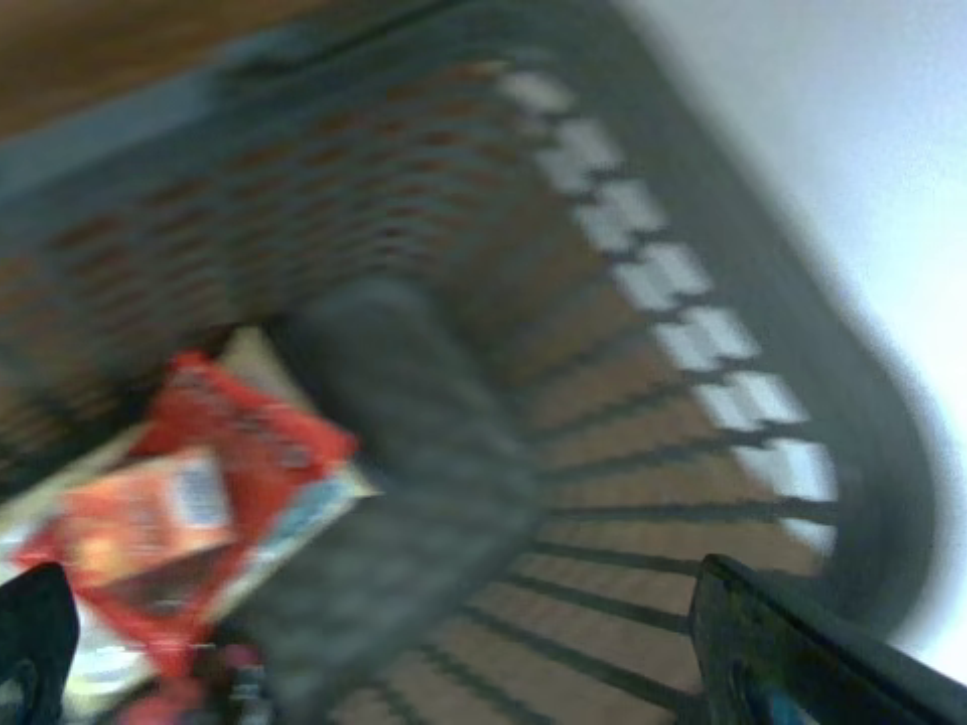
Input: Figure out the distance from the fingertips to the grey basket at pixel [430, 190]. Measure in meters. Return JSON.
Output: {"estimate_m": 0.309}
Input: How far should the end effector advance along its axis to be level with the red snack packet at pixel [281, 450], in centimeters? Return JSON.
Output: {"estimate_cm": 25.2}
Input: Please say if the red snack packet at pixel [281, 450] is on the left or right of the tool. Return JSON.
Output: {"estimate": "left"}
